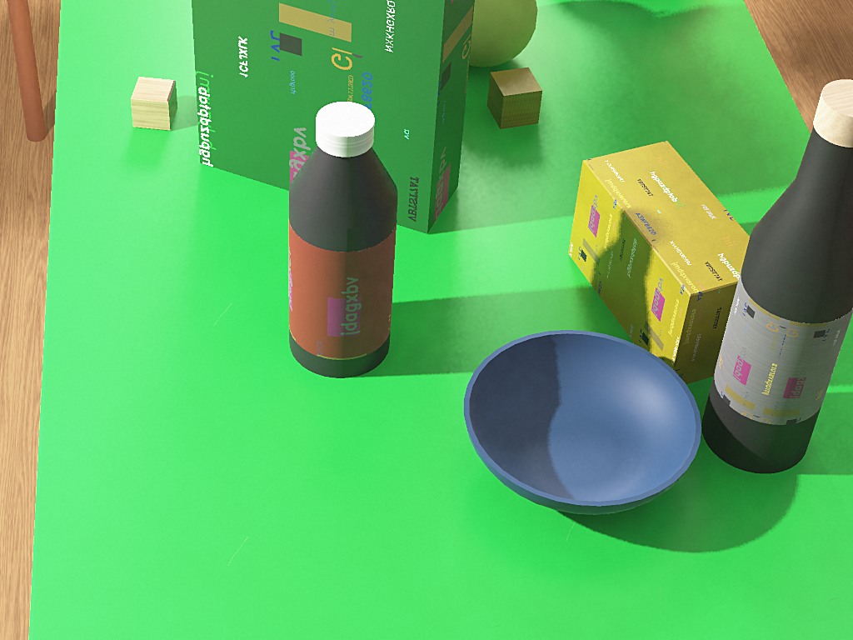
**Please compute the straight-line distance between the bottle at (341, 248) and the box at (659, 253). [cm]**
18.1

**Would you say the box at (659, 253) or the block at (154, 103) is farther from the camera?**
block

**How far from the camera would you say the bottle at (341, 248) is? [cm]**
83.9

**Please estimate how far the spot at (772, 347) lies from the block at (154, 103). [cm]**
45.6

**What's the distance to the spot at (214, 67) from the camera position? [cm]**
98.1

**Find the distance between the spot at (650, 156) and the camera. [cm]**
95.0

